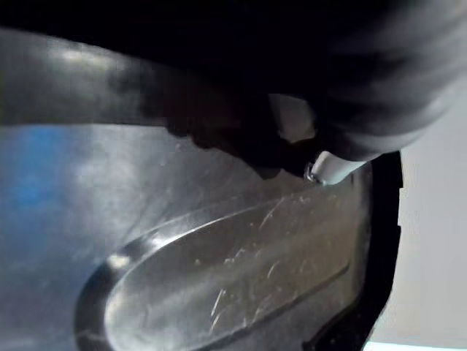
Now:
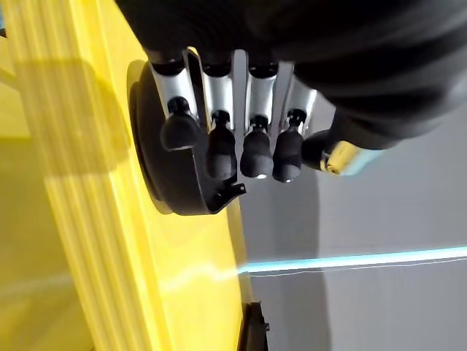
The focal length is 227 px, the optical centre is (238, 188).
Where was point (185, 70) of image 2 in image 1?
moved
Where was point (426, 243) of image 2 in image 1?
out of view
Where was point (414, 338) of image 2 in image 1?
out of view
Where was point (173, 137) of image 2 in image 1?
moved
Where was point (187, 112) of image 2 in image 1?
moved
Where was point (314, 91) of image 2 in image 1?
moved
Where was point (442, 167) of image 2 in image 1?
out of view
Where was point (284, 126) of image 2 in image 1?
moved
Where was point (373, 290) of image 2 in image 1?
out of view
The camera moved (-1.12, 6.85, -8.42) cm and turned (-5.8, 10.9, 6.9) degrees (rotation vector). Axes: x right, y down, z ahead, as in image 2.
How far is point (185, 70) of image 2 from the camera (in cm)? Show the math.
Same point in image 1: it moved, so can't triangulate
Estimated depth ≈ 9.8 cm
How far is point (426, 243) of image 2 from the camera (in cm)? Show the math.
Same point in image 1: out of view, so can't triangulate
Estimated depth ≈ 86.4 cm
